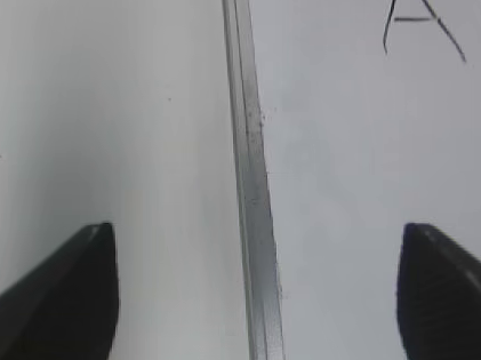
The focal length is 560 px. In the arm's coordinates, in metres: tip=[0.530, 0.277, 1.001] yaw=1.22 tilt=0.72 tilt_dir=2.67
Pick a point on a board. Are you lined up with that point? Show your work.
Board: at (417, 69)
Going straight down, the gripper lands at: (200, 298)
Gap right in the picture ≈ 0.147 m
Gap up in the picture ≈ 0.156 m
Picture right, in the arm's axes = (cos(yaw), sin(yaw)) = (cos(1.22), sin(1.22)) = (0.344, 0.939)
Picture up, in the arm's axes = (-sin(yaw), cos(yaw)) = (-0.939, 0.344)
Move = gap right × picture right + gap up × picture up = 0.147 × (0.344, 0.939) + 0.156 × (-0.939, 0.344) = (-0.096, 0.192) m
Goal = tip + move = (0.530, 0.277) + (-0.096, 0.192) = (0.434, 0.469) m
Distance to move = √((-0.096)² + 0.192²) = 0.215 m
Lined up (within 0.02 m)? 0.215 ≥ 0.02, so no
